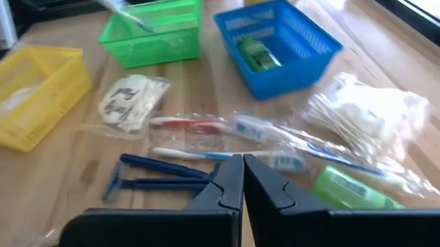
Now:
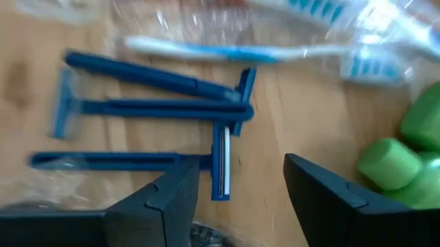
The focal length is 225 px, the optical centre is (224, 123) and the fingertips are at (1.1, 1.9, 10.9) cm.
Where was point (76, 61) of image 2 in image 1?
[125, 158]
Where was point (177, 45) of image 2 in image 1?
[180, 151]
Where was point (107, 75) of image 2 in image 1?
[139, 167]
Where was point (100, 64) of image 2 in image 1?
[137, 160]
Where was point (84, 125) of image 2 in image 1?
[121, 193]
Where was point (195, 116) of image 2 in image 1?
[184, 186]
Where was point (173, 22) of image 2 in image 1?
[180, 140]
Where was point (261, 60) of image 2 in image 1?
[225, 158]
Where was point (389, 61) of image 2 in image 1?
[293, 157]
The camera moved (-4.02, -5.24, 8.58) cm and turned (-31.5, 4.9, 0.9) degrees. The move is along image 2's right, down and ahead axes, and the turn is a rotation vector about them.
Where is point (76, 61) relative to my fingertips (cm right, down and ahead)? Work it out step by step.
Match in image 1: (125, 158)
Lens distortion: small
With the camera's turn undone = (125, 158) rotated by (31.5, -4.9, -0.9) degrees = (92, 30)
Parallax in y = 30 - 61 = -31 px
Pixels from centre = 30 - 123 = -93 px
Depth = (focal length * move down - pixels from centre * move ahead) / parallax = (225 * (-5.24) - (-93) * 8.58) / (-31) = (-1179 - (-797.94)) / (-31) = -381.06 / (-31) = 12.3 cm
Right of the camera ~ -8.2 cm
Down from the camera ~ -3.5 cm
From the fingertips = (right, down, depth) - fingertips = (-8.2, -3.5, 12.3) - (1.1, 1.9, 10.9) = (-9.3, -5.4, 1.4) cm
Between the fingers? no
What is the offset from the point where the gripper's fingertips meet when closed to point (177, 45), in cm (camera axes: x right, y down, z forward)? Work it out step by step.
Match in image 1: (180, 151)
Lens distortion: small
With the camera's turn undone = (180, 151) rotated by (31.5, -4.9, -0.9) degrees = (154, 21)
Parallax in y = 21 - 45 = -24 px
Pixels from centre = 21 - 123 = -102 px
Depth = (focal length * move down - pixels from centre * move ahead) / parallax = (225 * (-5.24) - (-102) * 8.58) / (-24) = (-1179 - (-875.16)) / (-24) = -303.84 / (-24) = 12.7 cm
Right of the camera = (x - centre x) * depth / focal length = (177 - 224) * 12.7 / 225 = -2.7 cm
Down from the camera = (y - centre y) * depth / focal length = (45 - 123) * 12.7 / 225 = -4.4 cm
From the fingertips = (right, down, depth) - fingertips = (-2.7, -4.4, 12.7) - (1.1, 1.9, 10.9) = (-3.8, -6.3, 1.8) cm
Between the fingers? no
